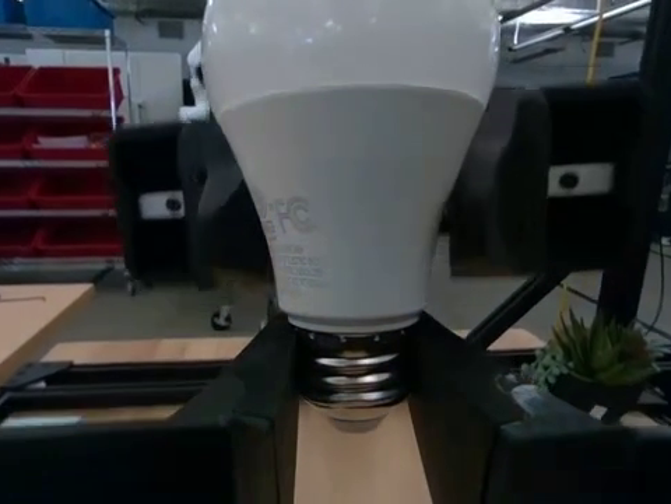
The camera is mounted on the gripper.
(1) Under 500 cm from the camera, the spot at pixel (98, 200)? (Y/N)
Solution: Y
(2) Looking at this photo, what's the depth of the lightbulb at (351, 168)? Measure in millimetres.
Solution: 81 mm
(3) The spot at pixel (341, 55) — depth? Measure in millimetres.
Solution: 74 mm
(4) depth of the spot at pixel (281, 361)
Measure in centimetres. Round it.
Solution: 8 cm
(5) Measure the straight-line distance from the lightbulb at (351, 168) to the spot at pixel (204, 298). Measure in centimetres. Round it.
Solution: 310 cm
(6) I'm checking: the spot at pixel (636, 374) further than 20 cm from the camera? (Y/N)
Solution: Y
